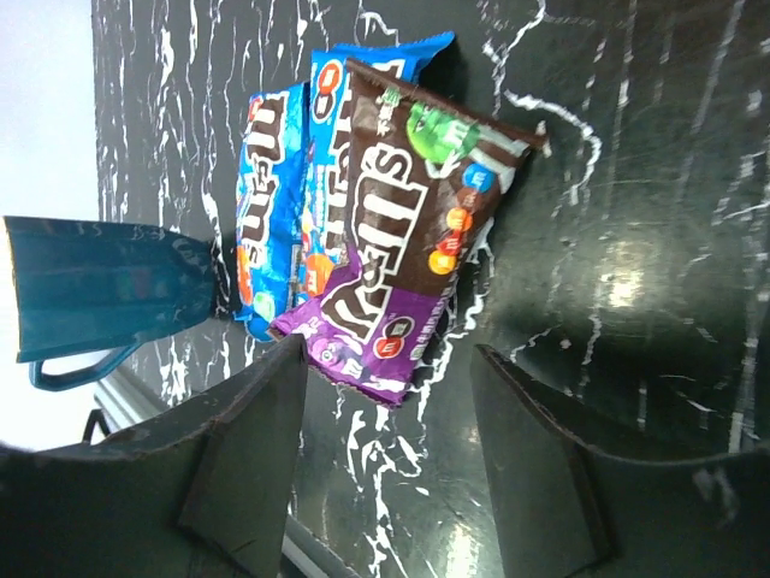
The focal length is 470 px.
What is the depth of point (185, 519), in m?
0.064
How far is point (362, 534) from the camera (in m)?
0.223
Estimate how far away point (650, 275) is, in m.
0.124
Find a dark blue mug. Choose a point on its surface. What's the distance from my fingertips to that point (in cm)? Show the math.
Where the fingertips would meet: at (384, 355), depth ≈ 14.9 cm
Dark blue mug: at (100, 285), depth ≈ 26.3 cm
Ahead = object depth − fingertip depth = 26.3 − 14.9 = 11.4 cm
Right of the fingertips ≈ -16.1 cm
Down from the fingertips ≈ -2.4 cm
Distance = √(ahead² + right² + down²) = √(11.4² + (-16.1)² + (-2.4)²) = 19.9 cm
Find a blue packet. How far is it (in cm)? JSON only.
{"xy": [273, 151], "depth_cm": 21.5}
